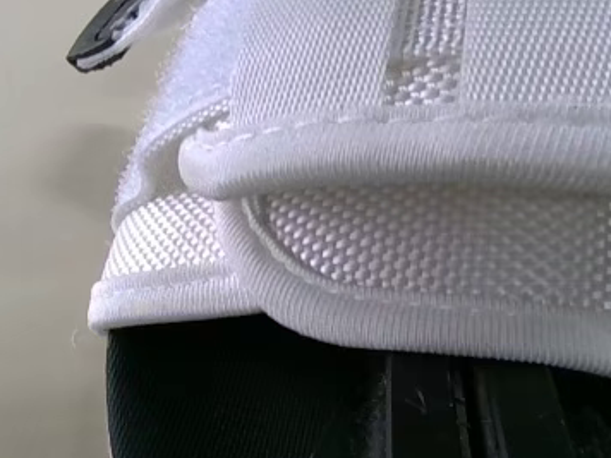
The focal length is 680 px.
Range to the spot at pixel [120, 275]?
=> 9.5 cm
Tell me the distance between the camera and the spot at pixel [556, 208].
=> 6.9 cm
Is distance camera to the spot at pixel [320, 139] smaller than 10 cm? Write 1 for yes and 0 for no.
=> 1
